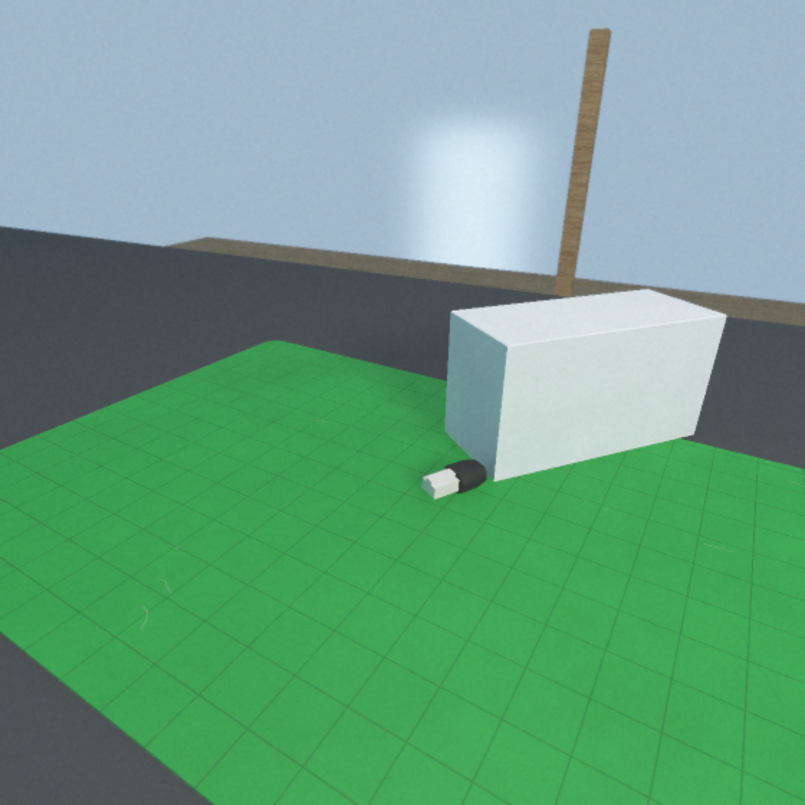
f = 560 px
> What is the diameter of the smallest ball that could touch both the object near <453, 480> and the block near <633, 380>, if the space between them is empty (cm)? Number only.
0.6
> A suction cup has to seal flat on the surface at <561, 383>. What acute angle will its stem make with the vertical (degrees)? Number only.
90
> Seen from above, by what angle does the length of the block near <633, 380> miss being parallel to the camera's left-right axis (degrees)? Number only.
22
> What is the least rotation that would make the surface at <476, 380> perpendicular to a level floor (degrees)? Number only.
0
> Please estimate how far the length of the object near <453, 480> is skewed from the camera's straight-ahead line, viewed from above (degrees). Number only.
58
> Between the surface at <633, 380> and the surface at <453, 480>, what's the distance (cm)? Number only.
11.6
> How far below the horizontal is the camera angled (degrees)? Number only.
26
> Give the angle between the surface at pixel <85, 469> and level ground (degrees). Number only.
0
